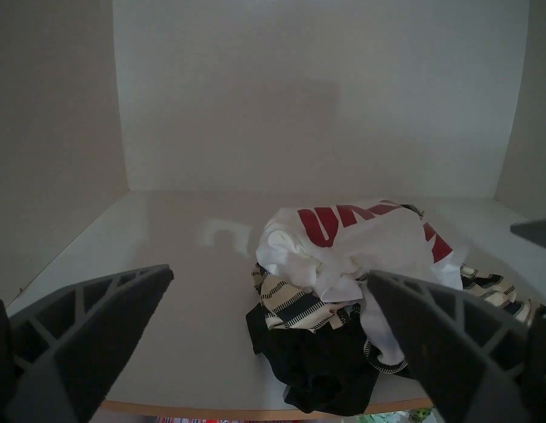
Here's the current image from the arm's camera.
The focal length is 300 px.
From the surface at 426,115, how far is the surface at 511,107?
roughly 24.3 cm
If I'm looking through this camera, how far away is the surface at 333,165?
roughly 69.6 cm
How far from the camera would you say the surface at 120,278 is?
roughly 8.9 cm
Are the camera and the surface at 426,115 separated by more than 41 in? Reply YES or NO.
NO
